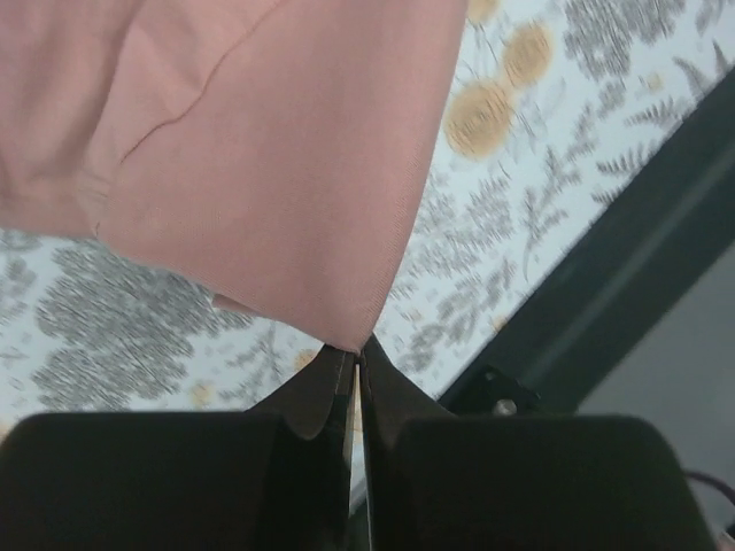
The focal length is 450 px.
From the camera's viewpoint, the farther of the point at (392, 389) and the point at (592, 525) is the point at (392, 389).
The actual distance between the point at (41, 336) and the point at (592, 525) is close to 27.1 cm.
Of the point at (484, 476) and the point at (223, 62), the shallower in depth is the point at (484, 476).
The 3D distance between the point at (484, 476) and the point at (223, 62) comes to 20.7 cm.
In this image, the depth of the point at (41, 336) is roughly 23.1 cm.
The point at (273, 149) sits 19.3 cm from the camera.
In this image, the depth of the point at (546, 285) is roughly 31.0 cm.
